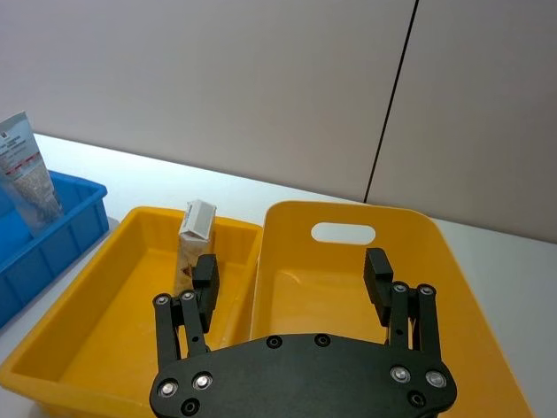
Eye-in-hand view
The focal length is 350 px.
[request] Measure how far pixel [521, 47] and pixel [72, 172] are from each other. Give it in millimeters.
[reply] 678 mm.
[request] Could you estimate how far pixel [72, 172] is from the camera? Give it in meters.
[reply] 0.603 m.
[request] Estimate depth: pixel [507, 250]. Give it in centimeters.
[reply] 50.4 cm.
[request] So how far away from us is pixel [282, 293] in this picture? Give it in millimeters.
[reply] 429 mm.
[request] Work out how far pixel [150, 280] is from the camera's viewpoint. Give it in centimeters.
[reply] 42.7 cm.
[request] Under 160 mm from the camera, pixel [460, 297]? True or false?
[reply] False.
